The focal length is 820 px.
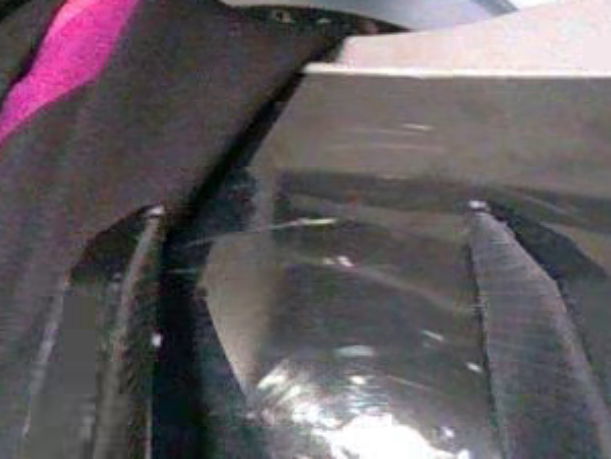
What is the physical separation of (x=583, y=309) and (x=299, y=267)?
3.9cm

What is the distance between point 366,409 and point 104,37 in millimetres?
78

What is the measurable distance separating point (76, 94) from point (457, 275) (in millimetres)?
67

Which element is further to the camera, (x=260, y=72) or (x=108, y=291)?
(x=260, y=72)

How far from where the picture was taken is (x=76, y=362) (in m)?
0.07

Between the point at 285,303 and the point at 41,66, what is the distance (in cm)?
6.4

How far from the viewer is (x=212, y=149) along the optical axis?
111 millimetres

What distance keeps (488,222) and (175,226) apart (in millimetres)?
40

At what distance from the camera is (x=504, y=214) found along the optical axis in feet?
0.34

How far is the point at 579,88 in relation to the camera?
11.3cm

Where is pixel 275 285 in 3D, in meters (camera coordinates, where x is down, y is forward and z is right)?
(0.007, 0.108, -0.004)

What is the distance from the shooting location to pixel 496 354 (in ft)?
0.32

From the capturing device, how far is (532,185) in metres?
0.11

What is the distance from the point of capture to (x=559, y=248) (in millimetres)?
92

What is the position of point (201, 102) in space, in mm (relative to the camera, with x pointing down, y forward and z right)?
(-18, 115, -15)

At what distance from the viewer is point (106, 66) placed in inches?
5.17

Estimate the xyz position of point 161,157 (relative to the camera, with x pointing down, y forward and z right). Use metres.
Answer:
(-0.010, 0.111, -0.020)

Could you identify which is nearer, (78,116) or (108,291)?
(108,291)

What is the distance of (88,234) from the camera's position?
4.11 inches

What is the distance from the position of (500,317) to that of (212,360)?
35 millimetres

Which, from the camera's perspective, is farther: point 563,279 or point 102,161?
point 102,161
